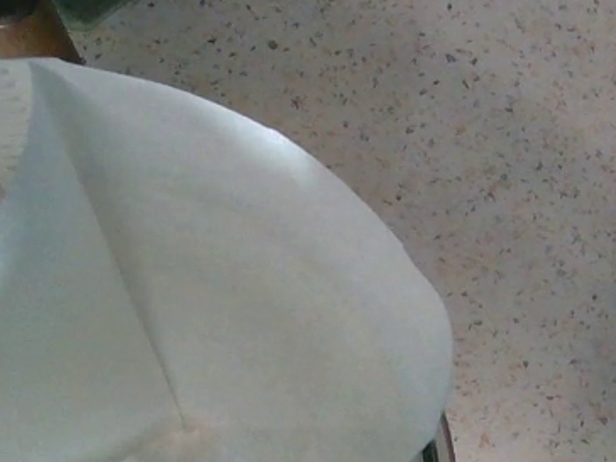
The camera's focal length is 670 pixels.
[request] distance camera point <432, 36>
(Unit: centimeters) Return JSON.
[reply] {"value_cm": 27.0}
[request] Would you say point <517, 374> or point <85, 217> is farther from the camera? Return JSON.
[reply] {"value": "point <517, 374>"}
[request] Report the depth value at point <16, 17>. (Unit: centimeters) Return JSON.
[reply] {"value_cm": 17.0}
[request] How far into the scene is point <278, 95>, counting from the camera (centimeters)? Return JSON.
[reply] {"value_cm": 26.5}
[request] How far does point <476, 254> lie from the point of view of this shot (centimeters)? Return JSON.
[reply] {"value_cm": 26.1}
